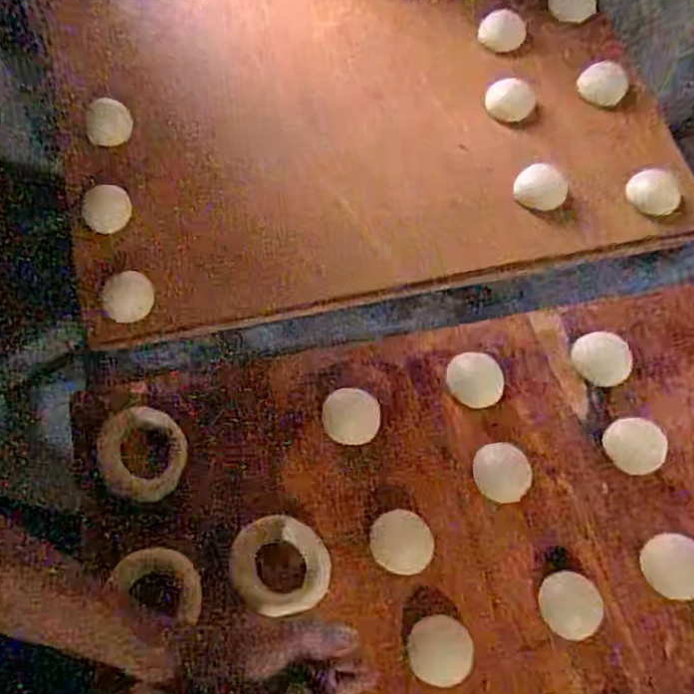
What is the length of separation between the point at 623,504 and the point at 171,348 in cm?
39.6

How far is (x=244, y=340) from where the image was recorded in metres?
0.583

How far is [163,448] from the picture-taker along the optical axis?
0.533 meters

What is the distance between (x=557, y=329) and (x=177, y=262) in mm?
353

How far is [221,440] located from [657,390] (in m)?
0.384

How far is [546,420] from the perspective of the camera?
582mm

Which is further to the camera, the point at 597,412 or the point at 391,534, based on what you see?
the point at 597,412

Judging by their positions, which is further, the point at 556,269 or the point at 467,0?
the point at 467,0

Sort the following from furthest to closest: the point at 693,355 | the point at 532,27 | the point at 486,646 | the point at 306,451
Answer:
the point at 532,27
the point at 693,355
the point at 306,451
the point at 486,646

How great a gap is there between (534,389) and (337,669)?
11.28 inches

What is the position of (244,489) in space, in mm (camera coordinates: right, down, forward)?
(-87, 120, 536)

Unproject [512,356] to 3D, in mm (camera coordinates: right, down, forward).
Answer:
(143, 11, 599)

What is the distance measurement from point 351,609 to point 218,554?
0.364ft

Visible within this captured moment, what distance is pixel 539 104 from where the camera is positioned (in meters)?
0.726

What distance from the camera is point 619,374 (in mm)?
614

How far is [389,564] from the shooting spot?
51.4 cm

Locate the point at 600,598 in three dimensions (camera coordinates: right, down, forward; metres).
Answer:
(0.191, 0.194, 0.518)

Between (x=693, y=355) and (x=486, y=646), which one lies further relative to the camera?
(x=693, y=355)

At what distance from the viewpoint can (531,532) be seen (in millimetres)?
539

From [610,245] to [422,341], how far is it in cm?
22.6

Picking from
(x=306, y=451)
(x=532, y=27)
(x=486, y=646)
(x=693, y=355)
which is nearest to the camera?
(x=486, y=646)

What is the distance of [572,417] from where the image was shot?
0.590 meters

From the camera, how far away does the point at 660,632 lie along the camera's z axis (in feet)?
1.683
